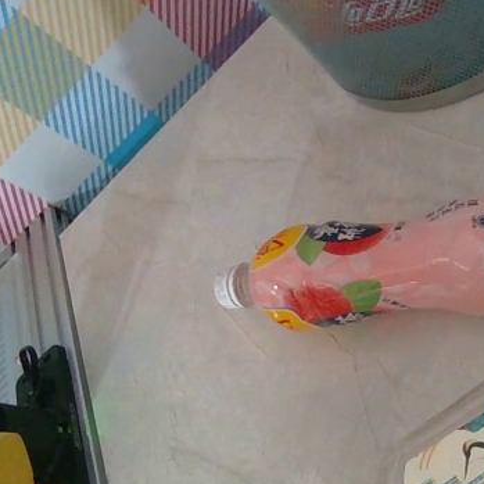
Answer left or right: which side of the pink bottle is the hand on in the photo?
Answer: Left.
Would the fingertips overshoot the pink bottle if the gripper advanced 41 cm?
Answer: Yes.
